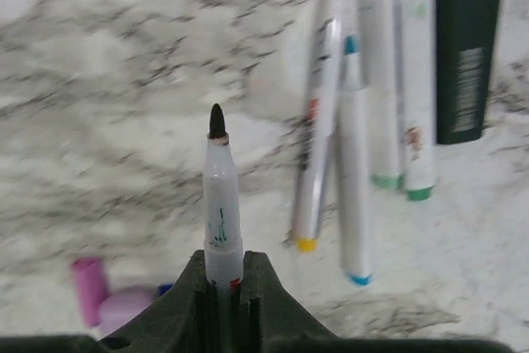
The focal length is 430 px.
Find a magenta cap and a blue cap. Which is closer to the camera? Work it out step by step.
Magenta cap: pixel (88, 267), depth ≈ 18.8 cm
Blue cap: pixel (351, 44), depth ≈ 16.1 cm
Compare the depths: 16.1 < 18.8
Answer: blue cap
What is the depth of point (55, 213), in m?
0.182
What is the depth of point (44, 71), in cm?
15.9
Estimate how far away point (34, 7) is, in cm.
15.0
